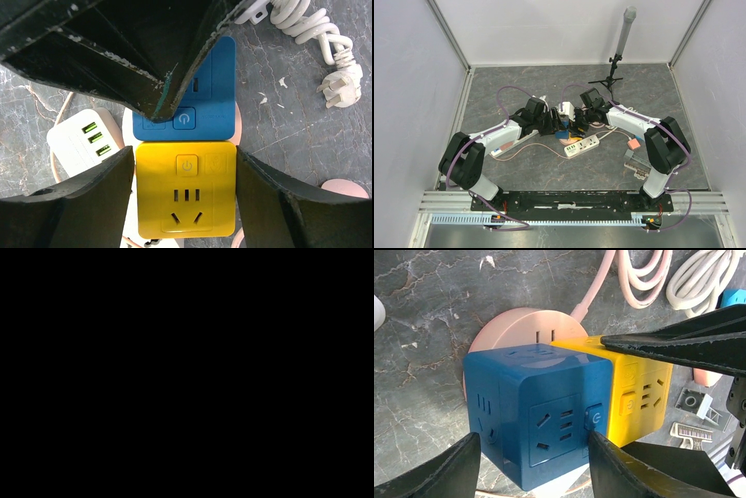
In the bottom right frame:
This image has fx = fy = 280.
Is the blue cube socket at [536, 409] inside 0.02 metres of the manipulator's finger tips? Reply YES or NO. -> NO
